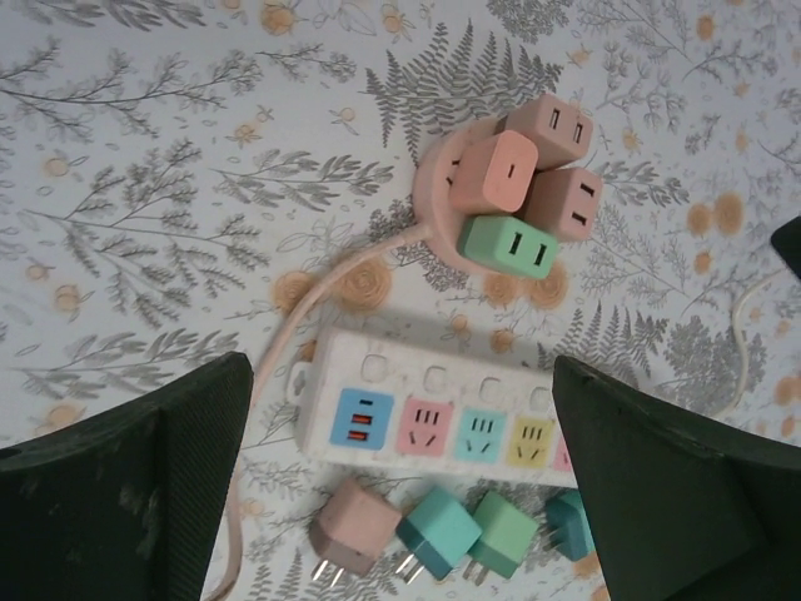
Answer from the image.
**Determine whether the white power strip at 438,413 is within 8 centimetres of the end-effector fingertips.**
No

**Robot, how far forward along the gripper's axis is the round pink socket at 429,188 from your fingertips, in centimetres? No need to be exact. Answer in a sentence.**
It's 17 centimetres.

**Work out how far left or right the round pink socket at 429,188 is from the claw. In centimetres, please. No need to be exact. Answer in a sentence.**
It comes to 2 centimetres to the right.

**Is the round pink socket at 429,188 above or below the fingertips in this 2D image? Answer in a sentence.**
In the 2D image, the round pink socket at 429,188 is above the fingertips.

